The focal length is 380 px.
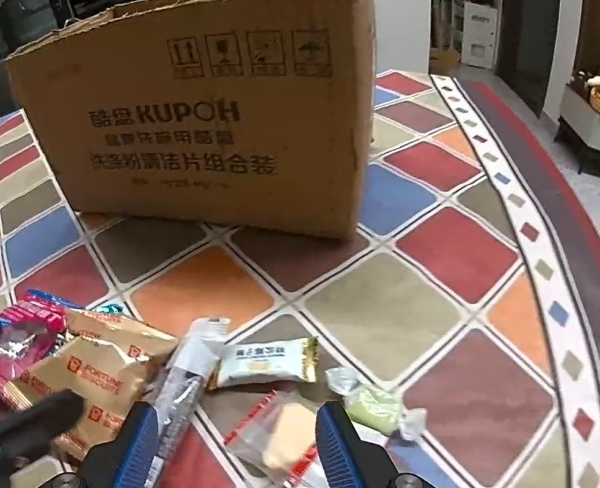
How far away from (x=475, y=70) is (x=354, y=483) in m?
3.498

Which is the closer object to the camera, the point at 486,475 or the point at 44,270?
the point at 486,475

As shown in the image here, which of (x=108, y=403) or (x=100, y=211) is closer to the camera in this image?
(x=108, y=403)

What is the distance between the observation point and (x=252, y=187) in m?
0.226

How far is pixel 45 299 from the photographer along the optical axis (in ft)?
0.687

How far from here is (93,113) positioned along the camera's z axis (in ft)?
0.673

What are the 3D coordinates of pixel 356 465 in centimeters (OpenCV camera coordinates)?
(1.6, 5.4, 8.3)

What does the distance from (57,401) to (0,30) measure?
1.919 metres

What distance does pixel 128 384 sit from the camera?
0.512 feet

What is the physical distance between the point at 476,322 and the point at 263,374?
0.125m

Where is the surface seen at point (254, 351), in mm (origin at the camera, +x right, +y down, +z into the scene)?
(-22, 52, 178)

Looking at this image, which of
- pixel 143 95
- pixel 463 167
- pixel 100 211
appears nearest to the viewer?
pixel 143 95

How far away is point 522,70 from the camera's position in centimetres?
241.7

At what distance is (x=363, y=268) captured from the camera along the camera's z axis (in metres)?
0.230

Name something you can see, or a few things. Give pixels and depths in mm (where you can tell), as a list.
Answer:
- yellow biscuit (287, 430): 149 mm
- brown cardboard box (218, 108): 191 mm
- white-gold packet (269, 359): 174 mm
- green candy (374, 400): 160 mm
- long clear wrapper (183, 382)

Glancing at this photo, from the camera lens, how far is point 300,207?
22.8 centimetres

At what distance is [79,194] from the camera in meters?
0.264

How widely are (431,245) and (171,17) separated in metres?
0.203
